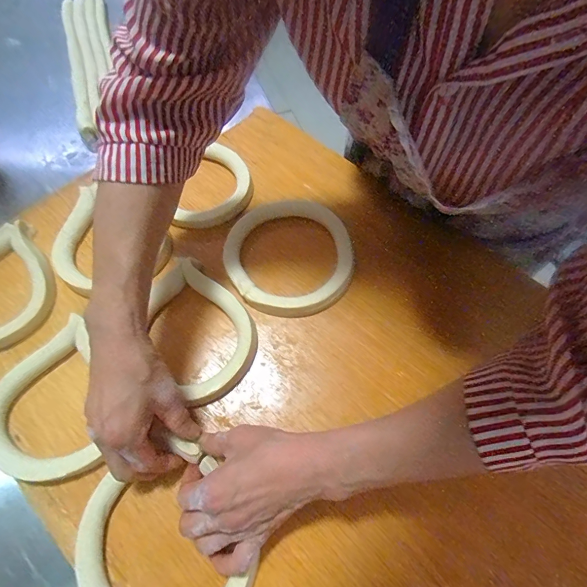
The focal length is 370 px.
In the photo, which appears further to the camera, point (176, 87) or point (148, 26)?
point (176, 87)

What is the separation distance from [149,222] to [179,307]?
143 mm

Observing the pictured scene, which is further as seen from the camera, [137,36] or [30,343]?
[30,343]

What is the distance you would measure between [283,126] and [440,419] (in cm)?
47.8

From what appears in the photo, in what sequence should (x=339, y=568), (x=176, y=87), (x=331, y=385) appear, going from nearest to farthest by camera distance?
(x=176, y=87) → (x=339, y=568) → (x=331, y=385)

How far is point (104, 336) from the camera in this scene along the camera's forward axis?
0.989 ft

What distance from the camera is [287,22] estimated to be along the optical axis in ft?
0.831

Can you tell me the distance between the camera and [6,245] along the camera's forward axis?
47.3 centimetres

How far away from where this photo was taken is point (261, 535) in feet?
0.976

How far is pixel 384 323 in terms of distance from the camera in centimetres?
43.1

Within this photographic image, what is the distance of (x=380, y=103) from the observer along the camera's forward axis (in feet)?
0.910

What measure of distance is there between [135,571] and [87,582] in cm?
4.2

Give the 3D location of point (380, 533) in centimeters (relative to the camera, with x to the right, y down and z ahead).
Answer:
(7.8, 21.5, 33.4)

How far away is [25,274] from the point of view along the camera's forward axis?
18.71 inches

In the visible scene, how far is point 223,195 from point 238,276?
13.4 centimetres

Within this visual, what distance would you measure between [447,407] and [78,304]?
418 millimetres

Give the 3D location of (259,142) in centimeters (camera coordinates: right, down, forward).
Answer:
(-5.1, -22.7, 56.1)

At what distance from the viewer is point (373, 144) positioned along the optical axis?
326 mm

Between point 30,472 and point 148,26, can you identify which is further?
point 30,472

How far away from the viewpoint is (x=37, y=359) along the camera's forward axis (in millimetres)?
395

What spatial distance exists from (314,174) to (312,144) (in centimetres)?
5.8

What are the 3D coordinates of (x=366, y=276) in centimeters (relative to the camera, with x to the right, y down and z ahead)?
(8.9, -2.1, 45.3)

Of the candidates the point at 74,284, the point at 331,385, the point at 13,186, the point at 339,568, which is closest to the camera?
the point at 339,568
